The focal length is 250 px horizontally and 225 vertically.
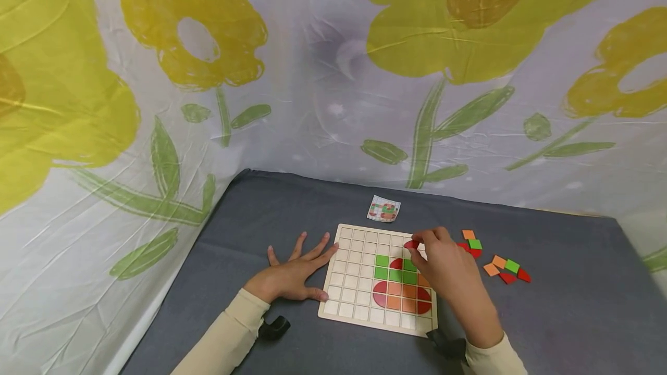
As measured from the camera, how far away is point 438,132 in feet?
1.57

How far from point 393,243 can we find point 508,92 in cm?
38.5

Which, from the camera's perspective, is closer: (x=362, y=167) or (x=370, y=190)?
(x=362, y=167)

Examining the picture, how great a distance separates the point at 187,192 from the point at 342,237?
33.1cm

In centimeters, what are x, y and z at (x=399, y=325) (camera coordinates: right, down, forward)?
(10.8, 28.5, 47.3)

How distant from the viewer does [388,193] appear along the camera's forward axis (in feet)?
2.23

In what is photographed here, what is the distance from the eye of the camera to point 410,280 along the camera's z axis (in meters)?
0.52

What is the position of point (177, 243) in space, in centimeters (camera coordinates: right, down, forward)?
(-30.7, 11.4, 47.3)

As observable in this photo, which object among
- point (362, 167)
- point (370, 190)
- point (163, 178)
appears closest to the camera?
point (163, 178)

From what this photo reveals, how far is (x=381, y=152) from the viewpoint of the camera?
539mm

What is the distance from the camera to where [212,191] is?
0.56 metres

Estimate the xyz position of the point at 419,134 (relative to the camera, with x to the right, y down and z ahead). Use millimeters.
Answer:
(149, -113, 482)

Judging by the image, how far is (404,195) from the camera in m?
0.67

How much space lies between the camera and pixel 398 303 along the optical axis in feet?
1.62

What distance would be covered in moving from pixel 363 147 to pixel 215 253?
0.41 m

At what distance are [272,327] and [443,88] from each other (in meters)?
0.49

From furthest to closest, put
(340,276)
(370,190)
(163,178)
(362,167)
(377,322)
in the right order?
1. (370,190)
2. (362,167)
3. (340,276)
4. (377,322)
5. (163,178)

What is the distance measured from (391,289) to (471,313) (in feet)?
0.64

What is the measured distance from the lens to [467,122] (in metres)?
0.46

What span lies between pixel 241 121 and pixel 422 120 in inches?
13.60

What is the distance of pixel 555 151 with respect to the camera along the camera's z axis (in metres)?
0.48

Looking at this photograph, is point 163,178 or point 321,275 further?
point 321,275

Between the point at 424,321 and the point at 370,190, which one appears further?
the point at 370,190
